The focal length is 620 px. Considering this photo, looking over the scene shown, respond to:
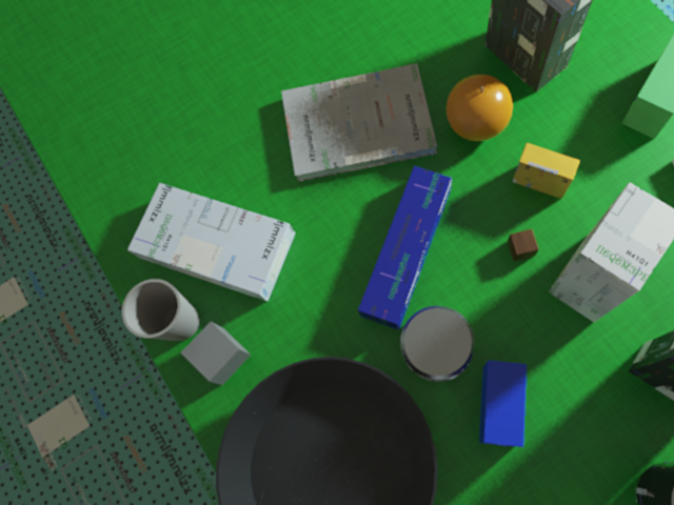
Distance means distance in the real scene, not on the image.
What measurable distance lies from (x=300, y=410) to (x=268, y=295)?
146 millimetres

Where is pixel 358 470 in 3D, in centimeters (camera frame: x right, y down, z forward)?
(2.5, 24.7, 69.7)

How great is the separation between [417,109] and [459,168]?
9.6cm

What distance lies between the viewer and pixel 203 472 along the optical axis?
4.523 ft

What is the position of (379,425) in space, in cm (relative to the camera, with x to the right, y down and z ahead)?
(4.9, 20.0, 70.8)

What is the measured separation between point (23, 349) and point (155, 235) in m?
0.94

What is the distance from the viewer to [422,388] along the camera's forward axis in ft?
2.35

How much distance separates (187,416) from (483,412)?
34.8 cm

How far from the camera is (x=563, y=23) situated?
684 millimetres

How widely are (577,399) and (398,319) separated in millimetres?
225

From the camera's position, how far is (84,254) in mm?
1576

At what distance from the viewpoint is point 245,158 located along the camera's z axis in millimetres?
838

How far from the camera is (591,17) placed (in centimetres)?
83.1

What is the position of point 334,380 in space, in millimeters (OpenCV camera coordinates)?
(-3, 150, 724)

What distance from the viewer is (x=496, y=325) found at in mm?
726

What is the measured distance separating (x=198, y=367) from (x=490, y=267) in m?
0.36

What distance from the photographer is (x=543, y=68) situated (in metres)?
0.76

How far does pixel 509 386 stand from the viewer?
646 millimetres
